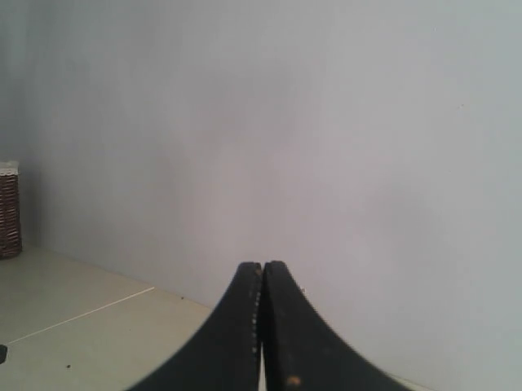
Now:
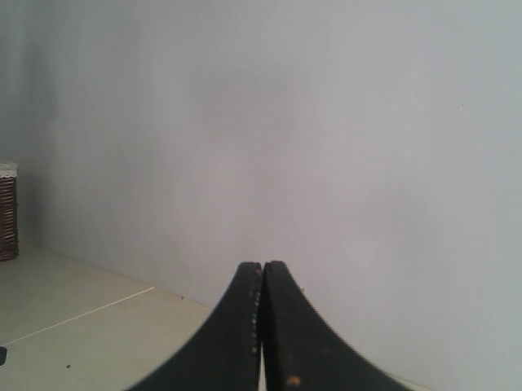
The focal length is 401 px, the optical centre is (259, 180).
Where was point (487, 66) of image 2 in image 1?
[488, 67]
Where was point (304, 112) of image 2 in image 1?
[305, 113]
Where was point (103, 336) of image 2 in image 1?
[104, 335]
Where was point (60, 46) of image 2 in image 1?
[61, 46]
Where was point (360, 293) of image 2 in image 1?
[360, 294]
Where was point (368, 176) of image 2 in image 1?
[368, 177]
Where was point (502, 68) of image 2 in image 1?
[503, 69]
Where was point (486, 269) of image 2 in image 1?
[486, 270]
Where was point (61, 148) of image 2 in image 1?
[61, 148]
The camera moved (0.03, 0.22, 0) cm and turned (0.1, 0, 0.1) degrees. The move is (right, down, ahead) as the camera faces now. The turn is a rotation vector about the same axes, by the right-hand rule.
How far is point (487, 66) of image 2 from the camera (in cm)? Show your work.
In image 1: (488, 67)
Lens distortion: small
Without the rotation = (488, 67) rotated by (-0.1, 0, -0.1) degrees = (488, 67)
Shift in x = 488 − 487 = 1 px, too small to triangulate
Estimated depth ≈ 63.3 cm
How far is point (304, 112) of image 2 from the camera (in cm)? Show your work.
In image 1: (305, 113)
Lens distortion: small
Without the rotation = (305, 113) rotated by (-0.1, 0, -0.1) degrees = (305, 114)
Shift in y = 114 − 112 = 2 px, too small to triangulate
Estimated depth ≈ 81.5 cm
